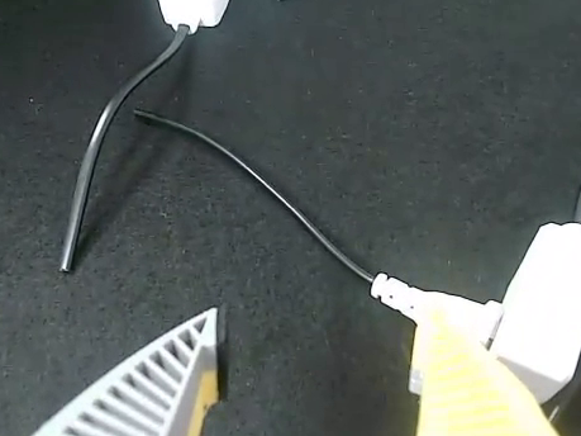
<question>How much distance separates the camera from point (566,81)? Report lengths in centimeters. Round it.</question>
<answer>Approx. 24cm</answer>
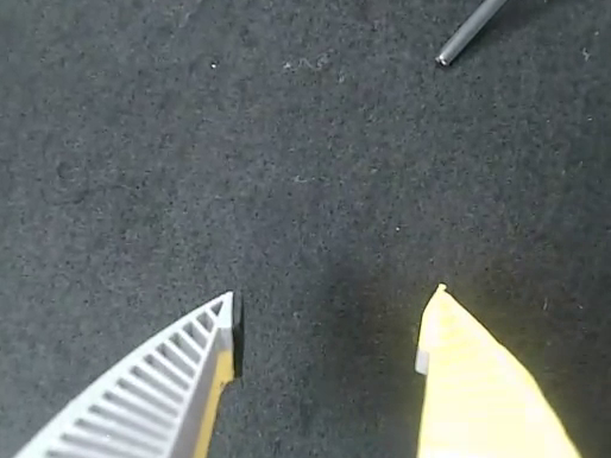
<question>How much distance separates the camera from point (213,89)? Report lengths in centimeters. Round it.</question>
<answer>Approx. 17cm</answer>
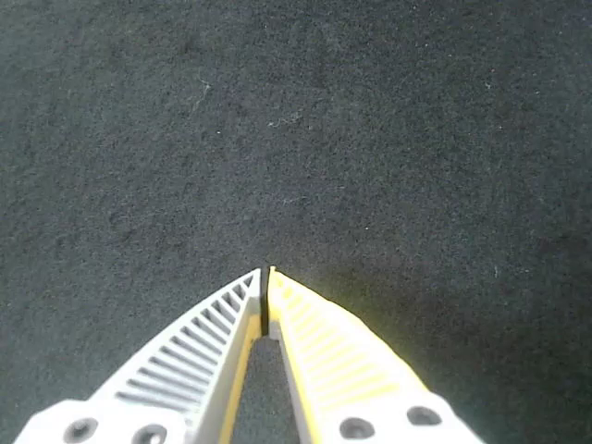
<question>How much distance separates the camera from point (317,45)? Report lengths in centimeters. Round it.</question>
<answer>Approx. 19cm</answer>
